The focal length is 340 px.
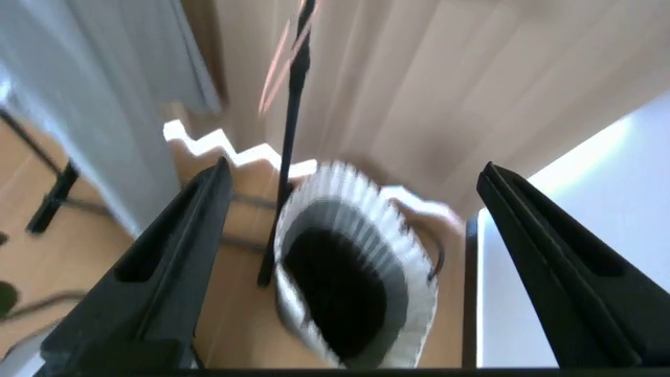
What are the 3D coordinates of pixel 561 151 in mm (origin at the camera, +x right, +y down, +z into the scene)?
(619, -106, 912)

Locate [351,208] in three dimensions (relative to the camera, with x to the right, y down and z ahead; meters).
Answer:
(0.051, 0.053, 0.967)

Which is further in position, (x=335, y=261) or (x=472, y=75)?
(x=335, y=261)

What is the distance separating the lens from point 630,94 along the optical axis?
0.71 meters

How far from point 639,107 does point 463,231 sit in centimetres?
69.9

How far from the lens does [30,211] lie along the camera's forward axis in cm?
104.0

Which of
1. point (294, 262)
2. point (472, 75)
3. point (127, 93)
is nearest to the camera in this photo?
point (127, 93)

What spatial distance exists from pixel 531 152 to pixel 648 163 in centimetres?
26.2

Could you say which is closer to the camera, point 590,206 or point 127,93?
point 127,93

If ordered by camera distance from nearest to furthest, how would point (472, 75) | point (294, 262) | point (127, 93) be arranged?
1. point (127, 93)
2. point (472, 75)
3. point (294, 262)

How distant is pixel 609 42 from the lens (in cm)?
65.0

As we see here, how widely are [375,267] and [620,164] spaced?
0.66 meters

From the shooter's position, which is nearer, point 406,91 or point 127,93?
point 127,93

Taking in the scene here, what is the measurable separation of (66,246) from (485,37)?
50.15 inches

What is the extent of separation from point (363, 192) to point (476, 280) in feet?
1.95

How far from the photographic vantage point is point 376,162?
1.17 metres

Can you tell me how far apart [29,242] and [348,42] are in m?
1.10

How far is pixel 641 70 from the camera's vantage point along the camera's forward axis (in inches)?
25.96

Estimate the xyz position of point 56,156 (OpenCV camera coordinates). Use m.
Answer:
(-0.899, -0.110, 1.087)

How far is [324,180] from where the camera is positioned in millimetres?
884

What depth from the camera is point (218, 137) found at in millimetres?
1176

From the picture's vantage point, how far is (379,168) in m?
1.20

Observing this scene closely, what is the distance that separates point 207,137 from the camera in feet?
3.94
